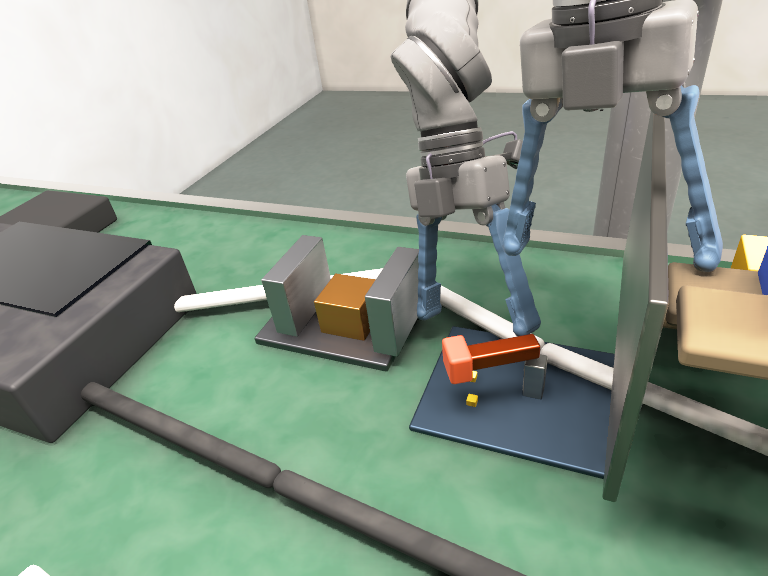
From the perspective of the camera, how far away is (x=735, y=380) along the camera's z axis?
55.1 centimetres

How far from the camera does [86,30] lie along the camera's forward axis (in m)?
2.236

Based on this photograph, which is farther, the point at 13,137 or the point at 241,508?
the point at 13,137

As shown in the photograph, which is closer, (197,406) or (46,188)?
(197,406)

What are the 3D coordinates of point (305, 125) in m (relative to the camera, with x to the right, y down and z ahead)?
(-0.509, -1.053, 3.488)

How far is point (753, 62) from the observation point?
2982 millimetres

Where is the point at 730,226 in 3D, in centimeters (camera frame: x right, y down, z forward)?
(132.6, -23.5, 206.0)

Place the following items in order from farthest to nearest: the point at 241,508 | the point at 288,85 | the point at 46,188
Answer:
1. the point at 288,85
2. the point at 46,188
3. the point at 241,508

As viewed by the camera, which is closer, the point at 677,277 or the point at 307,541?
the point at 677,277

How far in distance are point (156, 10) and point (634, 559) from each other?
2912 millimetres

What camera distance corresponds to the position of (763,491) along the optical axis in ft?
1.492

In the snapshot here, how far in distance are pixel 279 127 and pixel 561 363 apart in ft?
10.741

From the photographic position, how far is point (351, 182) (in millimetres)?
2734

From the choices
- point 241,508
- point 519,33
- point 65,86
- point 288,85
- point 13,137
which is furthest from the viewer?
point 288,85

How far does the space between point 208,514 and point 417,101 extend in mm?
429

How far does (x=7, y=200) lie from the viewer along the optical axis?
3.723 feet

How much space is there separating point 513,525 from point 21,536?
1.467 ft

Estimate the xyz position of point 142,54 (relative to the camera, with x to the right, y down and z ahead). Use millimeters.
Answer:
(-1127, -1089, 2511)

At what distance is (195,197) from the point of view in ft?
3.336

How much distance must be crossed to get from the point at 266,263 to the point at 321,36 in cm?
347.5

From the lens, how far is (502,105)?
133.36 inches

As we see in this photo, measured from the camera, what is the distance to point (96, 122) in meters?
2.340

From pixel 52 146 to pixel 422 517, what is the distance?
2318 millimetres
